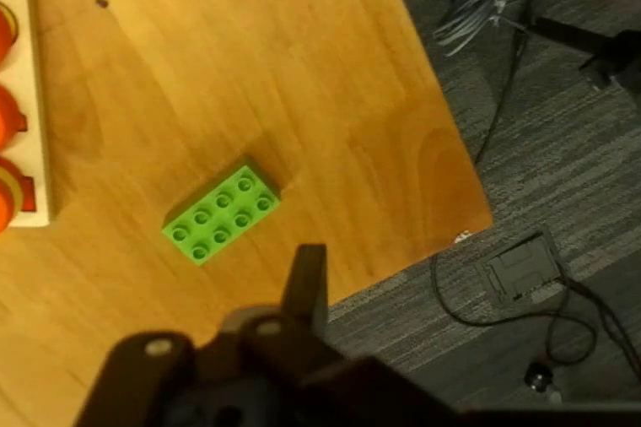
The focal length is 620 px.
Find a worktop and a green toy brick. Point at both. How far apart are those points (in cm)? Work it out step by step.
Worktop: pixel (358, 90), depth ≈ 36.2 cm
Green toy brick: pixel (221, 215), depth ≈ 35.5 cm
Difference across the image ≈ 10.7 cm
Depth difference = 36.2 − 35.5 = 0.7 cm
Straight-line distance = √(difference across the image² + depth difference²) = √(10.7² + 0.7²) = 10.7 cm
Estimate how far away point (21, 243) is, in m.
0.361
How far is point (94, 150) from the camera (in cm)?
34.8
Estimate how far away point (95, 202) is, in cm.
36.0
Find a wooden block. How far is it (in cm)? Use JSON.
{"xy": [28, 79], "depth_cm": 31.6}
